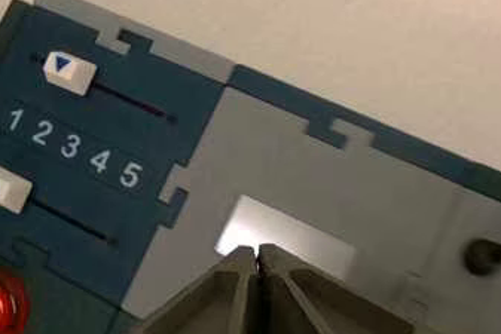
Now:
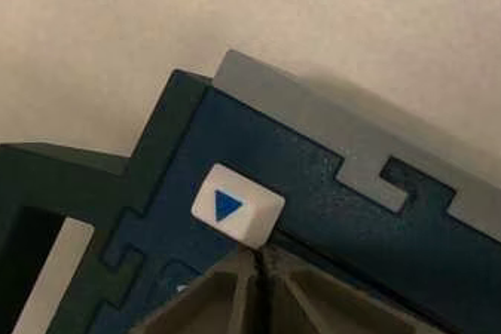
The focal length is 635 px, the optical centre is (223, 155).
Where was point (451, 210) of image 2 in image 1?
[150, 50]
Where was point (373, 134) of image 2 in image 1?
[112, 17]
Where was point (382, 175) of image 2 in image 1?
[118, 38]
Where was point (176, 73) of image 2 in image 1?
[13, 0]
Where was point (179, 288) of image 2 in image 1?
[12, 114]
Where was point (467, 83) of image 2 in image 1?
[213, 41]
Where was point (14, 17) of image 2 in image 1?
out of view
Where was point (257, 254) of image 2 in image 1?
on the gripper
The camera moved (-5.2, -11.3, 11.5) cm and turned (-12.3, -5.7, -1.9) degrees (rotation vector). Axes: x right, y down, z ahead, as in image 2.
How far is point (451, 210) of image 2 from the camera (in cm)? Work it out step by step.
Match in image 1: (150, 50)
Lens distortion: small
Without the rotation = (150, 50) rotated by (12.3, 5.7, 1.9) degrees = (217, -98)
Shift in y = -98 - 210 = -308 px
Pixels from centre = -98 - 155 = -253 px
Depth = (focal length * move down - pixels from centre * move ahead) / shift = (635 * (-11.3) - (-253) * 11.5) / (-308) = (-7175.5 - (-2909.5)) / (-308) = -4266 / (-308) = 13.9 cm
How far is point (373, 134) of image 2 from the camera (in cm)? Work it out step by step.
Match in image 1: (112, 17)
Lens distortion: small
Without the rotation = (112, 17) rotated by (12.3, 5.7, 1.9) degrees = (178, -135)
Shift in y = -135 - 134 = -269 px
Pixels from centre = -135 - 155 = -290 px
Depth = (focal length * move down - pixels from centre * move ahead) / shift = (635 * (-11.3) - (-290) * 11.5) / (-269) = (-7175.5 - (-3335)) / (-269) = -3840.5 / (-269) = 14.3 cm
